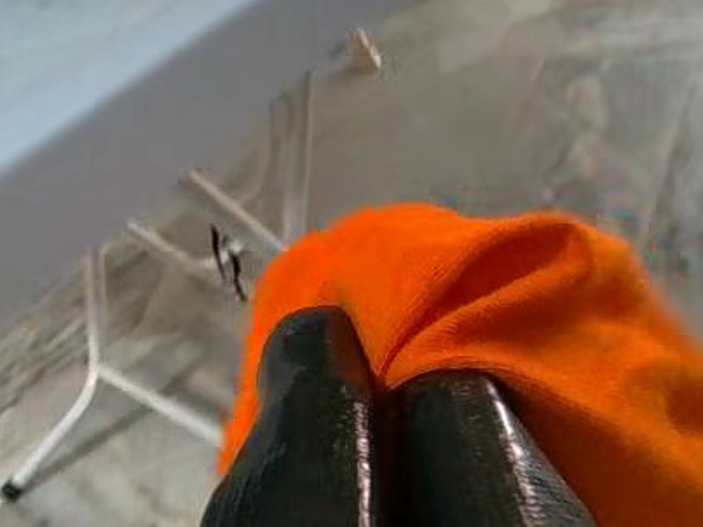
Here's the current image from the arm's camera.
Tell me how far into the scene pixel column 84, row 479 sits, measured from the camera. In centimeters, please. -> 103.9
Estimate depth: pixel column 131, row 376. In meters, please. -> 1.183
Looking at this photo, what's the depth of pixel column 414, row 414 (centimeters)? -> 7.2
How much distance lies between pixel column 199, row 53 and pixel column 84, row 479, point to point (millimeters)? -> 940
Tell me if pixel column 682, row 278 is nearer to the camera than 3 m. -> yes
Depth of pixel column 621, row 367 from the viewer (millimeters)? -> 90
